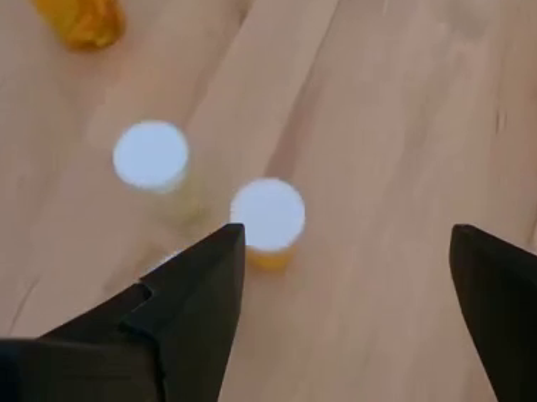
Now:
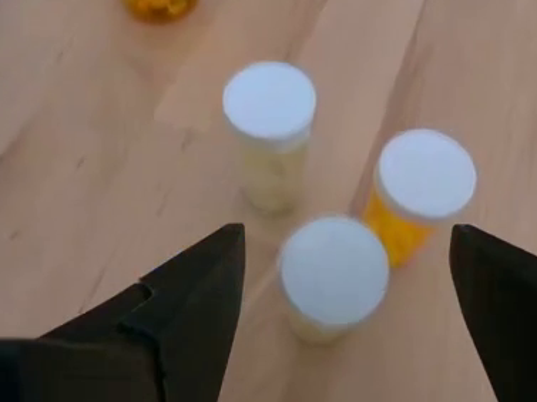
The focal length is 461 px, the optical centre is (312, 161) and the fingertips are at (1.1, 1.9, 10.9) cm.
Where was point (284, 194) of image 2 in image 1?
[188, 210]
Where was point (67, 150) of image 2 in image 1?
[9, 169]
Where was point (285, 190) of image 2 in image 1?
[191, 205]
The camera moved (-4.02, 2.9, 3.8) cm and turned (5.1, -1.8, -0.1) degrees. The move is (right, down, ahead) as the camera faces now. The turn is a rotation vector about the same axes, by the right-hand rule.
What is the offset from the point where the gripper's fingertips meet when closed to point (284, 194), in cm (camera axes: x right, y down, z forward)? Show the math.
Match in image 1: (188, 210)
Lens distortion: small
Without the rotation = (188, 210) rotated by (-5.1, 1.8, 0.1) degrees = (202, 251)
Shift in x = 202 - 284 = -82 px
Pixels from centre = 202 - 312 = -110 px
Depth = (focal length × move right - pixels from centre × move ahead) / shift = (461 × (-4.02) - (-110) × 3.8) / (-82) = (-1853.22 - (-418)) / (-82) = -1435.22 / (-82) = 17.5 cm
Right of the camera = (x - centre x) × depth / focal length = (284 - 312) × 17.5 / 461 = -1.1 cm
Down from the camera = (y - centre y) × depth / focal length = (194 - 161) × 17.5 / 461 = 1.3 cm
From the fingertips = (right, down, depth) - fingertips = (-1.1, 1.3, 17.5) - (1.1, 1.9, 10.9) = (-2.2, -0.6, 6.6) cm
Would closing now pinch that exact spot? no
